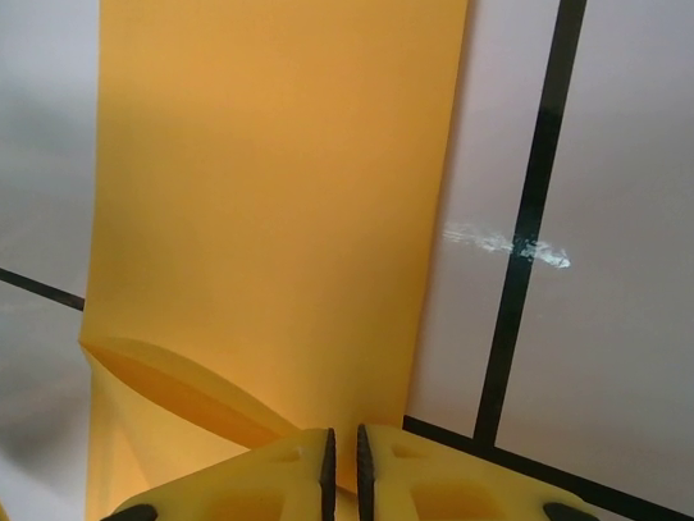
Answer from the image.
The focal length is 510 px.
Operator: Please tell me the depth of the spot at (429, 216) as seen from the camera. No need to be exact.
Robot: 9 cm
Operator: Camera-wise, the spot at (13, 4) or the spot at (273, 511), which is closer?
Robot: the spot at (273, 511)
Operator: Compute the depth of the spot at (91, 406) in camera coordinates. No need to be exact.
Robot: 14 cm
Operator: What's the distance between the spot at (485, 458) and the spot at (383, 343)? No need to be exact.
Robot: 3 cm
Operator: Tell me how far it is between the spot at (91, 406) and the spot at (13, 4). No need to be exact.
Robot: 12 cm
